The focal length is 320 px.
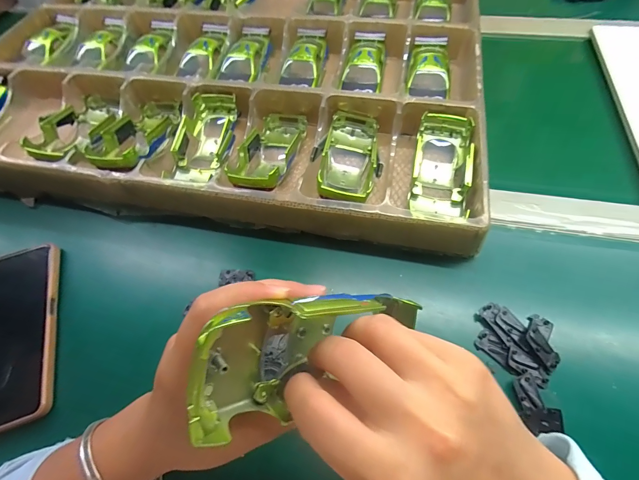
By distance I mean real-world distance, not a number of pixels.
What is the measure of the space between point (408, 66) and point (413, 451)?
423mm

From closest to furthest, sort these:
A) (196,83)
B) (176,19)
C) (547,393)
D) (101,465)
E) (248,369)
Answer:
(248,369) < (101,465) < (547,393) < (196,83) < (176,19)

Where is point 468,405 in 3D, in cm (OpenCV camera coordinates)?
(5.5, 6.1, 11.7)

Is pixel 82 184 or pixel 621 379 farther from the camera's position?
pixel 82 184

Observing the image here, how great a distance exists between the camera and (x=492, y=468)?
0.113m

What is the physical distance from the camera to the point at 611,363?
254 millimetres

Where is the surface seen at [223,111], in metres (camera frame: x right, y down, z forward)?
(-0.119, -0.158, 0.394)

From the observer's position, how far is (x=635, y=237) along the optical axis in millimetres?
300

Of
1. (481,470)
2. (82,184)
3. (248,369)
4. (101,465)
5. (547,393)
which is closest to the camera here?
(481,470)

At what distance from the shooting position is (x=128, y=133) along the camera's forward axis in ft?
1.238

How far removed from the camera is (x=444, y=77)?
1.235 ft

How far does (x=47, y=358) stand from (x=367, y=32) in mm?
499

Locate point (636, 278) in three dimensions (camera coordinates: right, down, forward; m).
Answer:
(0.278, 0.034, 0.280)

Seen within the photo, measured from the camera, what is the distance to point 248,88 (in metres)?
0.366

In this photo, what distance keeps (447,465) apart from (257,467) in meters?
0.259

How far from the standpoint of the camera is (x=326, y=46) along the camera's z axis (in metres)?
0.428

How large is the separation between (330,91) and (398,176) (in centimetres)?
11.9

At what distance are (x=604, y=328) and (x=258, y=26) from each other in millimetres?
525

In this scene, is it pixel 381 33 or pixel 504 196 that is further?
pixel 381 33

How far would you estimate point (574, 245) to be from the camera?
301mm

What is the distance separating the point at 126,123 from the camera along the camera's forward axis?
1.227 ft

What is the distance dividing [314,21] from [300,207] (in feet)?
0.991

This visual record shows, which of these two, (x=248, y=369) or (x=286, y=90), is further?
(x=286, y=90)
